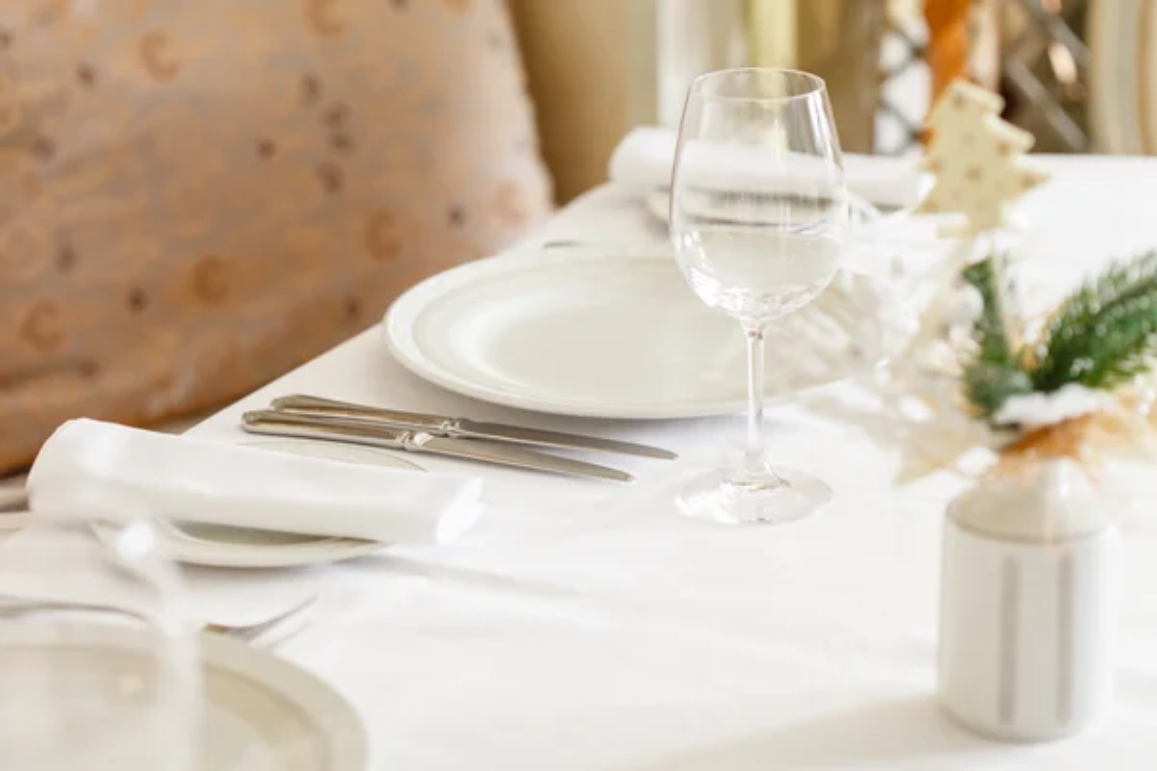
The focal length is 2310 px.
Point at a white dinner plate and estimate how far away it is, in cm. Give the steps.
Position in the image: (616, 334)
Endpoints: (384, 326), (893, 342)
Span in pixels = √((893 - 384)² + (342 - 326)²) = 509 px
Physical span ≈ 28.8 cm
Depth = focal length × physical span / span in pixels = 2310 × 28.8 / 509 = 130.7 cm
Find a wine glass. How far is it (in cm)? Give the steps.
Position in the image: (758, 245)
Endpoints: (754, 519), (758, 68)
Span in pixels = √((758 - 754)² + (519 - 68)²) = 451 px
Physical span ≈ 21.1 cm
Depth = focal length × physical span / span in pixels = 2310 × 21.1 / 451 = 108.1 cm
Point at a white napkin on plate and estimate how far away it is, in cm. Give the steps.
Position in the image: (243, 486)
Endpoints: (35, 463), (479, 513)
Span in pixels = √((479 - 35)² + (513 - 463)²) = 447 px
Physical span ≈ 20.8 cm
Depth = focal length × physical span / span in pixels = 2310 × 20.8 / 447 = 107.5 cm
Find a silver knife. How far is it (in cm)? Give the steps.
Position in the image: (461, 426)
Endpoints: (272, 403), (673, 457)
Span in pixels = √((673 - 272)² + (457 - 403)²) = 405 px
Physical span ≈ 20.5 cm
Depth = focal length × physical span / span in pixels = 2310 × 20.5 / 405 = 116.9 cm
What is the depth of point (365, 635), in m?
0.997
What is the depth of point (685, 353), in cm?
129.3
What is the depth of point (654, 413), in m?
1.166
